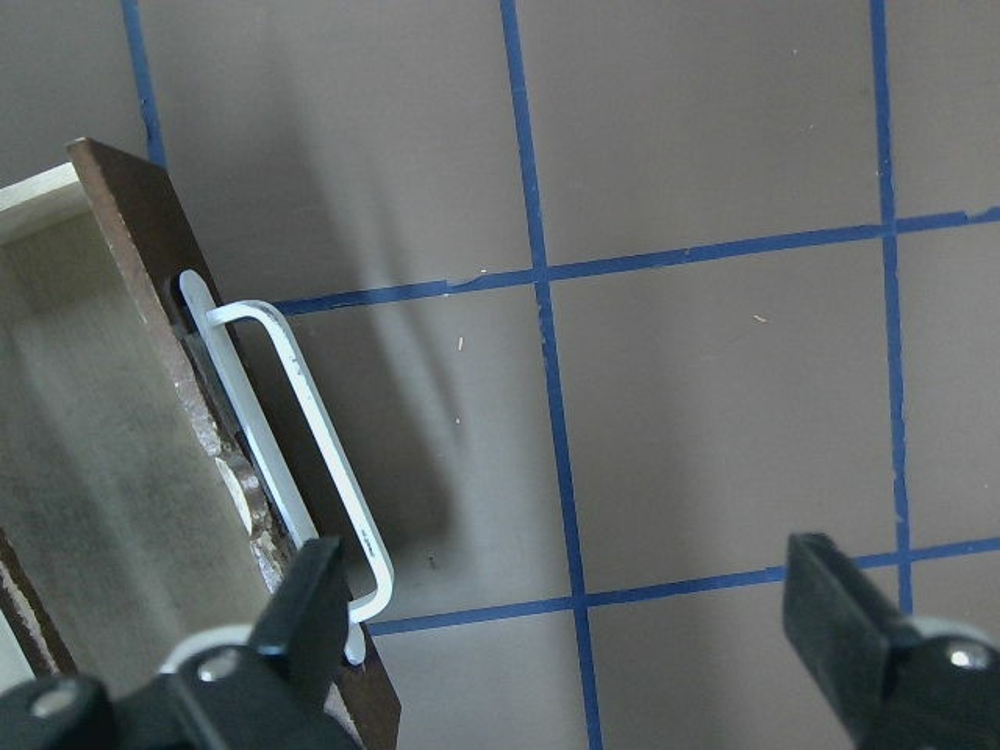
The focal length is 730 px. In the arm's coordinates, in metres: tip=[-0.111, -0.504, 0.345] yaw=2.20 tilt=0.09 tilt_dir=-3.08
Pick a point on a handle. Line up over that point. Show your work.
Handle: at (332, 439)
Where the gripper would land: (516, 364)
Offset right in the picture ~ -0.091 m
Offset up in the picture ~ -0.015 m
Picture right, in the arm's axes = (cos(yaw), sin(yaw)) = (cos(2.20), sin(2.20)) = (-0.589, 0.808)
Picture up, in the arm's axes = (-sin(yaw), cos(yaw)) = (-0.808, -0.589)
Move = offset right * picture right + offset up * picture up = -0.091 * (-0.589, 0.808) + (-0.015) * (-0.808, -0.589) = (0.066, -0.065) m
Goal = tip + move = (-0.111, -0.504) + (0.066, -0.065) = (-0.045, -0.569) m
Distance to move = sqrt(0.066**2 + (-0.065)**2) = 0.093 m
Already lined up (within 0.02 m)? 0.093 >= 0.02, so no
